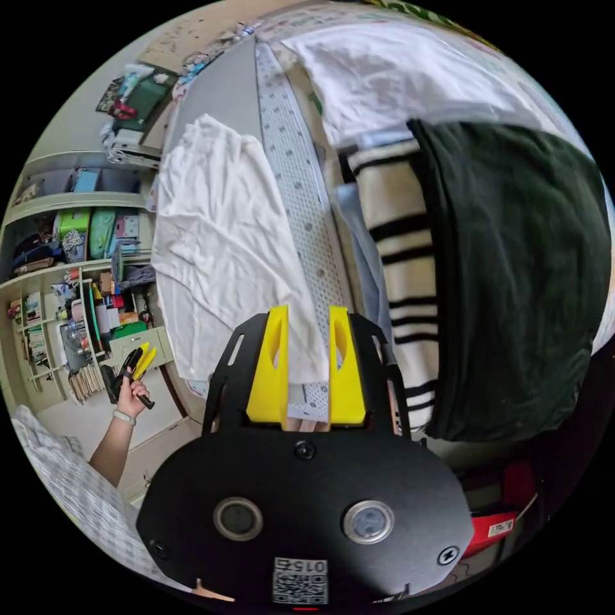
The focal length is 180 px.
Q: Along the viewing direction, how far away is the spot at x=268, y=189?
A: ~240mm.
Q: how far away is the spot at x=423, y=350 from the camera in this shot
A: ~152mm.
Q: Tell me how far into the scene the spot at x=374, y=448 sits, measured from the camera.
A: ~44mm.
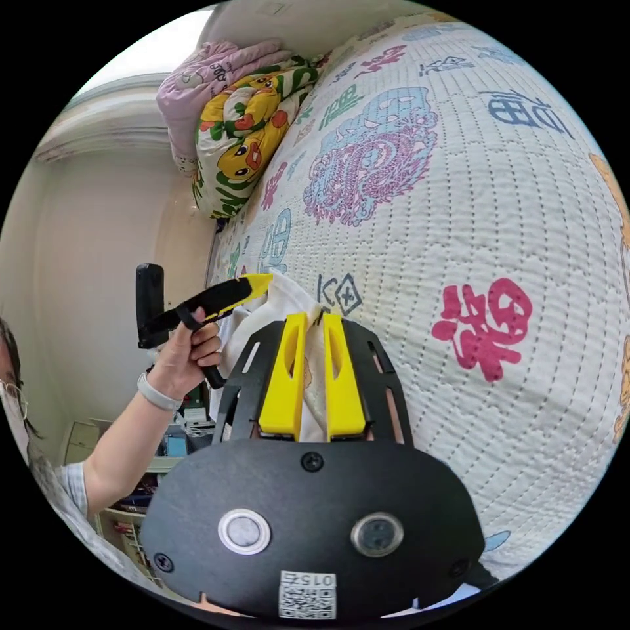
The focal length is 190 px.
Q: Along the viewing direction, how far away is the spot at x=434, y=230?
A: ~85mm.
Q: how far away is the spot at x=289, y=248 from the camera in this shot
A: ~232mm.
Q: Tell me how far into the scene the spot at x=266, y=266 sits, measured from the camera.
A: ~300mm.
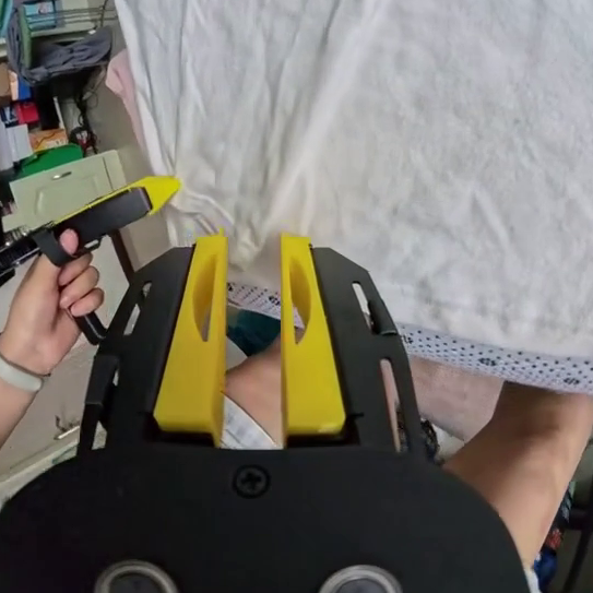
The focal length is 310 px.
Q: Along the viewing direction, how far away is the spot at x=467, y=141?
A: ~119mm.
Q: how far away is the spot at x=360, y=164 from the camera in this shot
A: ~155mm.
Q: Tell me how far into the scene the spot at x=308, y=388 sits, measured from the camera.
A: ~72mm.
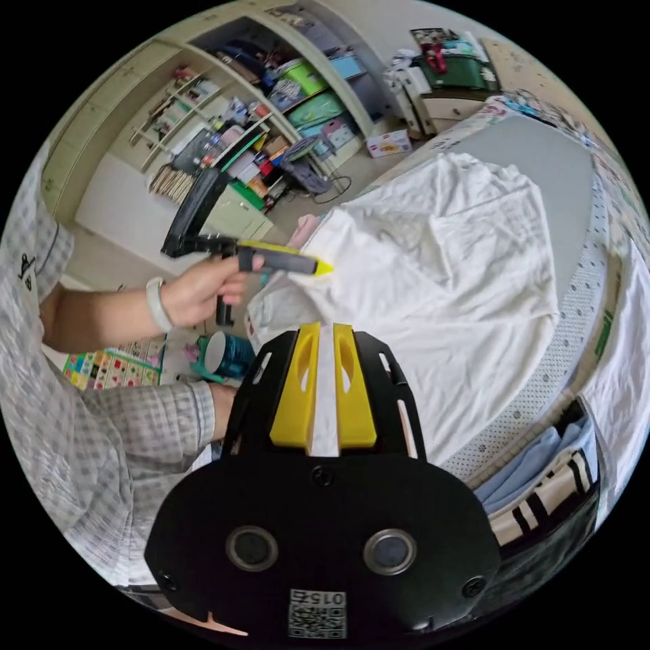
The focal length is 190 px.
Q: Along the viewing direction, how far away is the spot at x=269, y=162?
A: ~1392mm.
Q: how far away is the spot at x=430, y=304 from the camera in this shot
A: ~265mm.
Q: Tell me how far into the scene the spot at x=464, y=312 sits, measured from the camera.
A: ~234mm.
